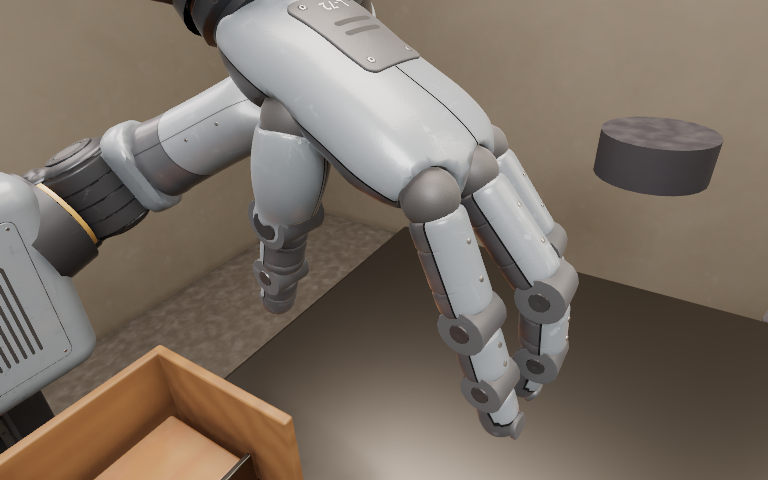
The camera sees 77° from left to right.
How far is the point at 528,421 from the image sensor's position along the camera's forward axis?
1.981ft

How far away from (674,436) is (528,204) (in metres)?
0.552

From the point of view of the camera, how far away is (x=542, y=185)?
7.128 feet

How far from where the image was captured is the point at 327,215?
296.8 centimetres

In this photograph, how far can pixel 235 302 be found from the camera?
223.9 cm

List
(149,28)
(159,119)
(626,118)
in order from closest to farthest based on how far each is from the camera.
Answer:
(159,119) < (626,118) < (149,28)

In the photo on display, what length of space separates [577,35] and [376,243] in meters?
1.376

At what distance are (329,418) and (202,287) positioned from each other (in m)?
1.912

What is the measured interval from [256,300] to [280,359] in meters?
1.601

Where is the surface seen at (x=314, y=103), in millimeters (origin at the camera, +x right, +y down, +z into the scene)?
(-22, -42, 152)

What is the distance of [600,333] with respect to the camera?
2.421ft

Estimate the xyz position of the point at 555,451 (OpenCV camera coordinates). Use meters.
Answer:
(0.199, 0.246, 0.566)

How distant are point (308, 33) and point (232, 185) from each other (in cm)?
242.1

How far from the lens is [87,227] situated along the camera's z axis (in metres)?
0.550

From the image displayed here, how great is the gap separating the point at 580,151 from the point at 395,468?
1783 millimetres

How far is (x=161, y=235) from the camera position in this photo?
2.174m

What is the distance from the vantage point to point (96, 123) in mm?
1817

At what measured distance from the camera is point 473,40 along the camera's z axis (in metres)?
2.051

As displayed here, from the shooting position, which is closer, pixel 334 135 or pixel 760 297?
pixel 334 135

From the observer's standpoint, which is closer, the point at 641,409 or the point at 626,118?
the point at 641,409

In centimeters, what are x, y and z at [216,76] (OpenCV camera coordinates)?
(-76.1, -74.2, 221.5)

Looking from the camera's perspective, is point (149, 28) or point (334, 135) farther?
point (149, 28)

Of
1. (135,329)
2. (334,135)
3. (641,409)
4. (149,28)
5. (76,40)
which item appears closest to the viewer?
(334,135)
